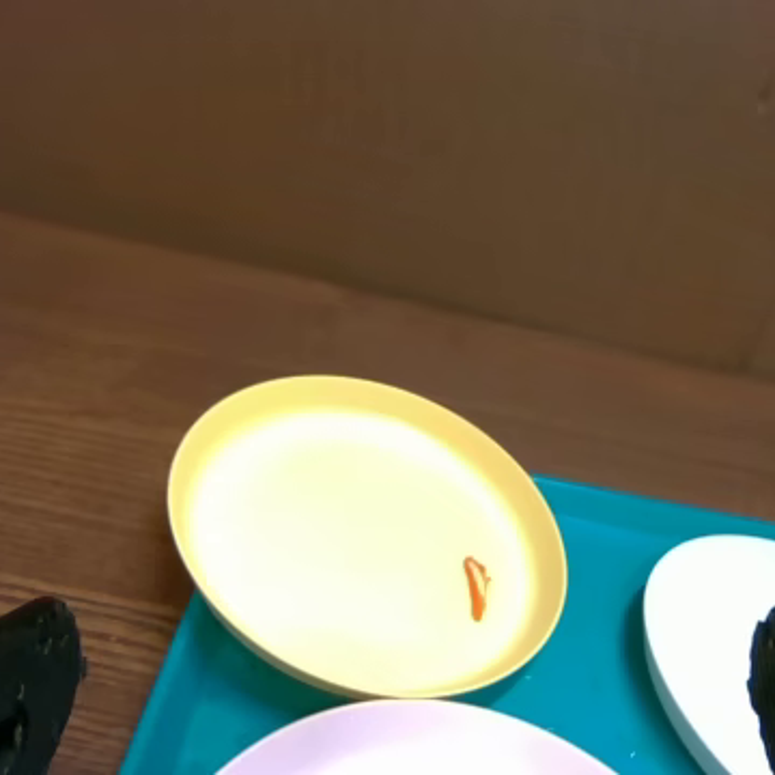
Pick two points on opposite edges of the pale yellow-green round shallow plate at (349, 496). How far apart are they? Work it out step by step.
True size ≈ 17.8 cm
Edge pixels: (175, 537), (558, 537)
Size in pixels = 558 − 175 = 383 px
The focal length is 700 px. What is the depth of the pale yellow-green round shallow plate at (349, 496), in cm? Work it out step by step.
Distance from the camera = focal length × true size ÷ size in pixels = 700 × 17.8 ÷ 383 = 32.5 cm
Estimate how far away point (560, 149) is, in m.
0.551
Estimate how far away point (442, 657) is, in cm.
29.1
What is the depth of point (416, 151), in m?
0.560
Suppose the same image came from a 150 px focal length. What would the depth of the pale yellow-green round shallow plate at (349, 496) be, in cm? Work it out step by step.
Distance from the camera = focal length × true size ÷ size in pixels = 150 × 17.8 ÷ 383 = 7.0 cm
